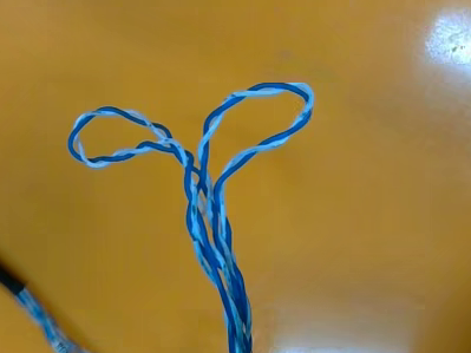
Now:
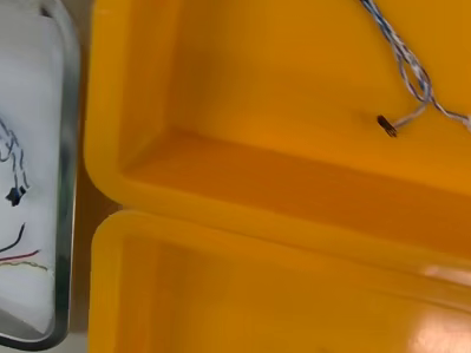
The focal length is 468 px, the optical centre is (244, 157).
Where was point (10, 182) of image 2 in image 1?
out of view
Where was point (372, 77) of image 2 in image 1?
out of view
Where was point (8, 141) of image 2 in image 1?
out of view
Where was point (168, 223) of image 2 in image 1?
out of view
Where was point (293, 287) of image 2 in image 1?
out of view
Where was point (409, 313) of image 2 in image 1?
out of view
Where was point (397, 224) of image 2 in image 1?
out of view
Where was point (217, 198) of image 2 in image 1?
out of view
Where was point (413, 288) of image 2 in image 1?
out of view
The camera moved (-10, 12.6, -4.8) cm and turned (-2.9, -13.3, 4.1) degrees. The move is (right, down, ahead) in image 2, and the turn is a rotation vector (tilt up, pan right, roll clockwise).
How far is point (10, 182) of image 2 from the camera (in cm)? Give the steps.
Same point in image 1: out of view, so can't triangulate
Depth by eye ~ 30.6 cm
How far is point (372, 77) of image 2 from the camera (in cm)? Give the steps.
Same point in image 1: out of view, so can't triangulate
Depth by eye ~ 25.1 cm
